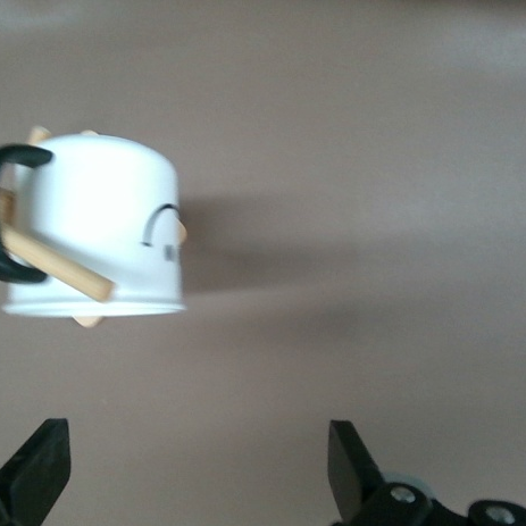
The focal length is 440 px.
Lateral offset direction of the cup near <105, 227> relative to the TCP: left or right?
left
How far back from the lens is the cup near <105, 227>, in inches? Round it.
9
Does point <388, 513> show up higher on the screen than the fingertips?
no
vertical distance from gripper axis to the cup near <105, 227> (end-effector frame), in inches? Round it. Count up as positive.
3
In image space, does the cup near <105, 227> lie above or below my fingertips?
above
